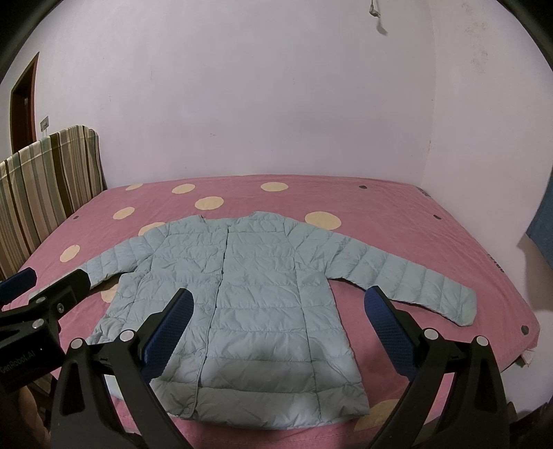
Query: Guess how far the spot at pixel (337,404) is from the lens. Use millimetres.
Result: 216 mm.
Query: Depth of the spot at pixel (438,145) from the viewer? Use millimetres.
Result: 808 mm.
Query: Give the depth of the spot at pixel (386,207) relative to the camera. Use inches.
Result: 29.5 in.
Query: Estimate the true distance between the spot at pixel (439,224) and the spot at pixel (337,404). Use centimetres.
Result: 75.3 cm.
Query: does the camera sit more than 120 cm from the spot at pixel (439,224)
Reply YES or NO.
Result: NO.
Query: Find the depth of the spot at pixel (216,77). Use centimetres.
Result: 80.1 cm.
